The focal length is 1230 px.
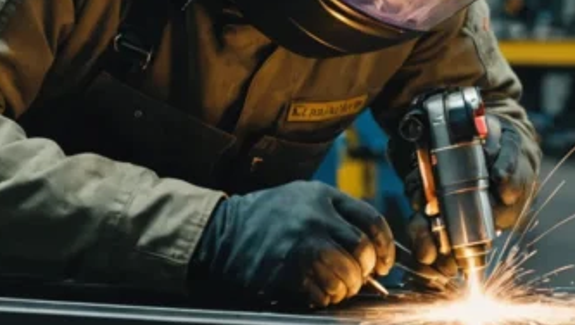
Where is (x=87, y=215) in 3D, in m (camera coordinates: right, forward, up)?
(-0.19, 1.17, -0.05)

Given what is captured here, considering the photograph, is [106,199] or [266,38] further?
[266,38]

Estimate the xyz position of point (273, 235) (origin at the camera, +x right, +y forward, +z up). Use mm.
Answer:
(-13, 1127, -66)

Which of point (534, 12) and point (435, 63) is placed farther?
point (534, 12)

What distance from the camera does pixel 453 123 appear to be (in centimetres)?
124

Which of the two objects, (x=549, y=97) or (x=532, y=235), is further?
(x=549, y=97)

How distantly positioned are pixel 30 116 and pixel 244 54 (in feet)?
0.92

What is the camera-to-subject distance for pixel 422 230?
1327mm

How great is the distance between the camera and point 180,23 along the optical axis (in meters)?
1.41

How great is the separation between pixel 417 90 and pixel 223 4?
1.37ft

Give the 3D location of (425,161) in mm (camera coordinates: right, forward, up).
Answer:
(139, 1261, 1)

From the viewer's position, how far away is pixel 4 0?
4.11 ft

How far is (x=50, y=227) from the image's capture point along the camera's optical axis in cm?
118

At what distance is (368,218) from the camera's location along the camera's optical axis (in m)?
1.19

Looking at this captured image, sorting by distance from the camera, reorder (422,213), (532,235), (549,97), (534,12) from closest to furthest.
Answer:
1. (422,213)
2. (532,235)
3. (534,12)
4. (549,97)

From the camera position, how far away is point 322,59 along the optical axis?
1459mm

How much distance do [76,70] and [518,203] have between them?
1.79ft

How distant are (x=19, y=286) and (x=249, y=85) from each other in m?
0.40

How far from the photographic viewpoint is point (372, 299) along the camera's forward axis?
122cm

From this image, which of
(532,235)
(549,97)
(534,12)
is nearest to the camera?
(532,235)

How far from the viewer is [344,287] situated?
1153 mm

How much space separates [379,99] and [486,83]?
15 cm

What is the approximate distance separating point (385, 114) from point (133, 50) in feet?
1.67
